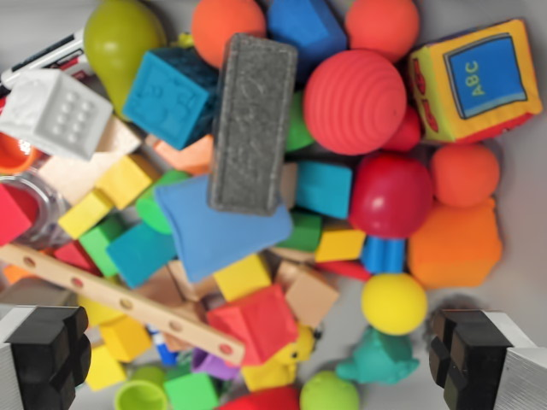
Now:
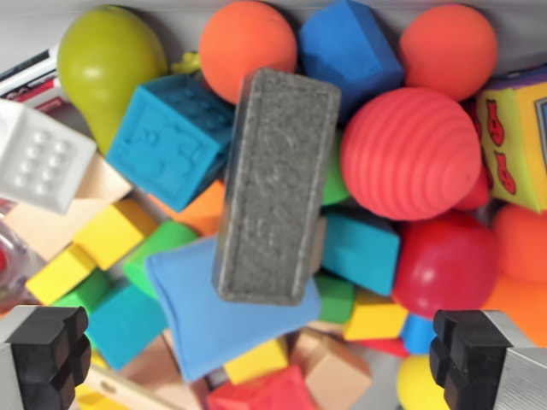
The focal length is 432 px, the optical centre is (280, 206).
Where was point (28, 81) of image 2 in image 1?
[58, 59]
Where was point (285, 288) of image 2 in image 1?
[262, 202]
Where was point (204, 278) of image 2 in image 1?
[200, 202]
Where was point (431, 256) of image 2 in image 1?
[378, 185]
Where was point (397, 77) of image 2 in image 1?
[342, 43]
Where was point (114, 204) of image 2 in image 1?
[127, 155]
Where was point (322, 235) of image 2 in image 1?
[294, 177]
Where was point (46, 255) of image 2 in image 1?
[73, 200]
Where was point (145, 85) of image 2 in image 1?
[151, 51]
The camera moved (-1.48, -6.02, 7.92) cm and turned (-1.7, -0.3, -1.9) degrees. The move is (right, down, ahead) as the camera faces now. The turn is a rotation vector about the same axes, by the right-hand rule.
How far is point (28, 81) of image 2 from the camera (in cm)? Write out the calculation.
In image 1: (58, 59)
Lens distortion: small
Corrected for the turn = (58, 59) rotated by (1.7, 0.3, 1.9) degrees = (64, 38)
Parallax in y = 38 - 81 = -43 px
Pixels from centre = 38 - 206 = -168 px
Depth = (focal length * move down - pixels from centre * move ahead) / parallax = (432 * (-6.02) - (-168) * 7.92) / (-43) = (-2600.64 - (-1330.56)) / (-43) = -1270.08 / (-43) = 29.5 cm
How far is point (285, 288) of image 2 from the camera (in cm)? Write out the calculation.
In image 1: (262, 202)
Lens distortion: small
Corrected for the turn = (262, 202) rotated by (1.7, 0.3, 1.9) degrees = (265, 189)
Parallax in y = 189 - 288 = -99 px
Pixels from centre = 189 - 206 = -17 px
Depth = (focal length * move down - pixels from centre * move ahead) / parallax = (432 * (-6.02) - (-17) * 7.92) / (-99) = (-2600.64 - (-134.64)) / (-99) = -2466 / (-99) = 24.9 cm
